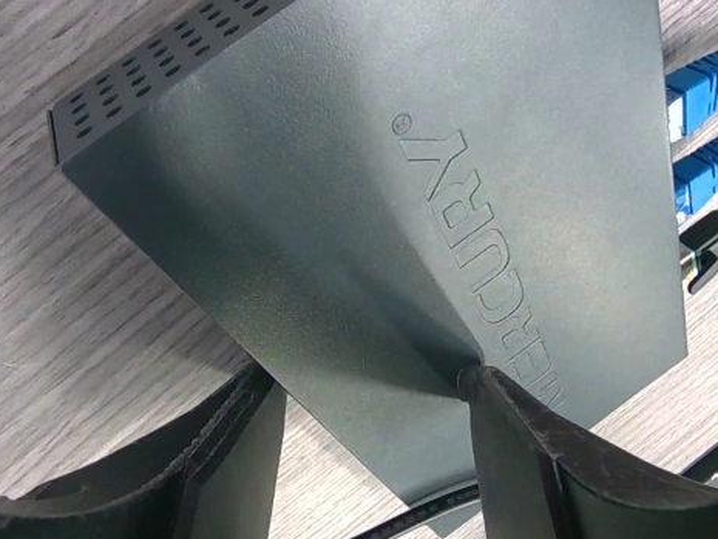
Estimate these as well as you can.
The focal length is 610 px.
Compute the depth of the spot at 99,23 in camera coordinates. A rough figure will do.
The camera is 10 centimeters from the spot at 99,23.
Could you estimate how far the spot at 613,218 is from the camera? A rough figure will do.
Looks like 14 centimeters.
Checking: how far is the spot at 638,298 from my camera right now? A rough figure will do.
The camera is 16 centimeters from the spot at 638,298.
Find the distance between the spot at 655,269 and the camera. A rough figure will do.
The spot at 655,269 sits about 15 centimeters away.
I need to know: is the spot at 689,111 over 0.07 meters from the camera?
Yes.
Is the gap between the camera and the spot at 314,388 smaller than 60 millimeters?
No.
